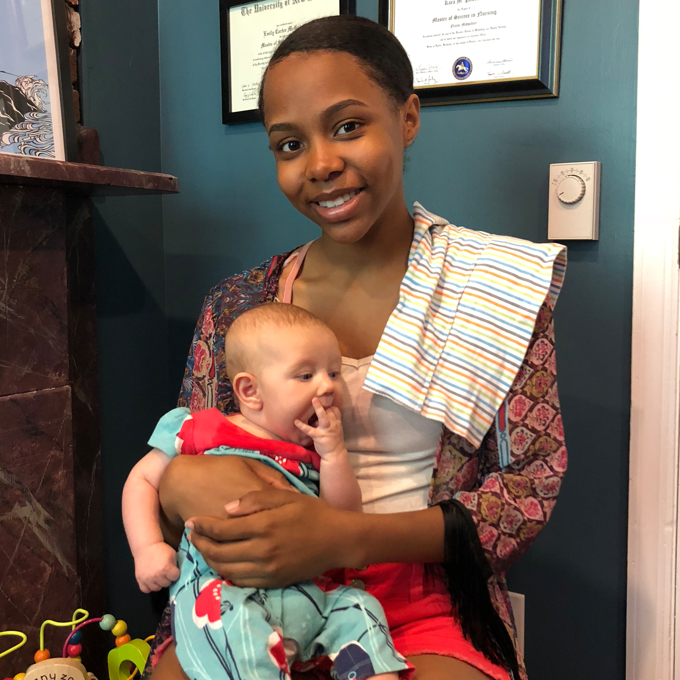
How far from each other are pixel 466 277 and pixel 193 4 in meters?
1.26

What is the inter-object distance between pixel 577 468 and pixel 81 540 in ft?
3.89

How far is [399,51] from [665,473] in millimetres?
972

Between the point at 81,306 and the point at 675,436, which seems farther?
the point at 81,306

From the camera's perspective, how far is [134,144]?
178cm

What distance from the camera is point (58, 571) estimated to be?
1450 mm

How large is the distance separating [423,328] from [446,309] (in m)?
0.05

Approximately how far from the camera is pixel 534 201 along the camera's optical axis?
1.37 m

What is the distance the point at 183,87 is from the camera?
1.81 m

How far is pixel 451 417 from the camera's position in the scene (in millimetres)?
987

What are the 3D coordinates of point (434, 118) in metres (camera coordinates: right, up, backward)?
(0.22, 0.52, -1.46)

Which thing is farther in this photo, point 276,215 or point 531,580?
point 276,215

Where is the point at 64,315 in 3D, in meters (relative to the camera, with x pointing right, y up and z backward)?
(-0.63, 0.06, -1.42)

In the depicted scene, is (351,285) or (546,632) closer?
(351,285)

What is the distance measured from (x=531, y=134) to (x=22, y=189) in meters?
1.09

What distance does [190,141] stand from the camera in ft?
5.97

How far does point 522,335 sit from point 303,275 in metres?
0.47

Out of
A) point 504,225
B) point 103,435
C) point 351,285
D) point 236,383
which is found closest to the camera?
point 236,383

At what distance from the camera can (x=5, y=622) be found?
1343 mm

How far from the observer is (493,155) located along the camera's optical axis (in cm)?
140

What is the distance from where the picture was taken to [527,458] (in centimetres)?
101

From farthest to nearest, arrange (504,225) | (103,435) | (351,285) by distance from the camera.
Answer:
(103,435), (504,225), (351,285)

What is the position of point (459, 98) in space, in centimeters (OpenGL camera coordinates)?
(27, 55, -142)
